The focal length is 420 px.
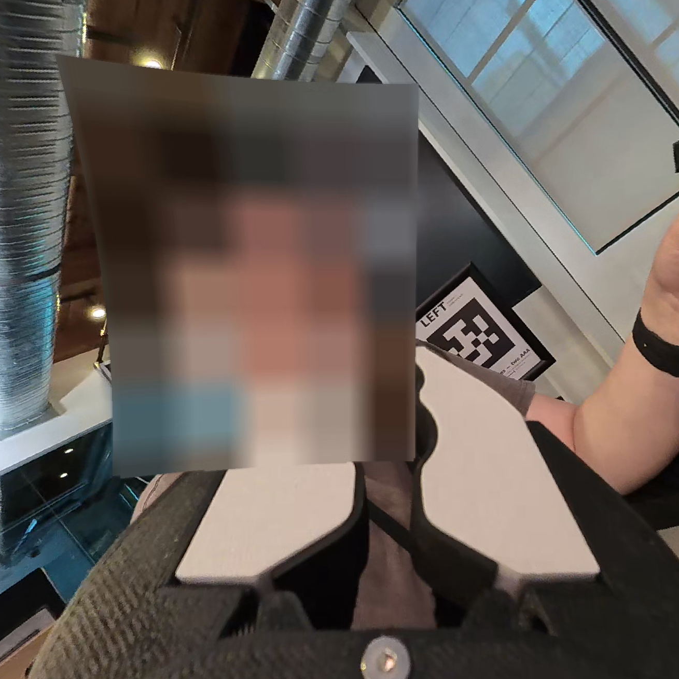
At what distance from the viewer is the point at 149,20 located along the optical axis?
8.849 feet

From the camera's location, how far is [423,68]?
2.844m

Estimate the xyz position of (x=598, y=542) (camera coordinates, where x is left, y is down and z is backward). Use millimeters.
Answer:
(-43, 33, -60)

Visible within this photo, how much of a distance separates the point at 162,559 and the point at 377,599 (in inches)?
13.35

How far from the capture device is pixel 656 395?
308 mm

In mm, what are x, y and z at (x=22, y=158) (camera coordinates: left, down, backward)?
(1349, -768, -2123)

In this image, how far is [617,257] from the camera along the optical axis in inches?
95.89

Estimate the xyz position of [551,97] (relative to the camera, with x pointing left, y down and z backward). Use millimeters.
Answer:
(-1308, -1438, -2486)

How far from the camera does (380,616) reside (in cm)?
33.5

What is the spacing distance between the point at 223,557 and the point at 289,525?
1.1 centimetres

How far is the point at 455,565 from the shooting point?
0.209 feet

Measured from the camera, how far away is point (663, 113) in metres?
2.158

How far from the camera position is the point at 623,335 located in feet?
8.266

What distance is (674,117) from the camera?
2.119m
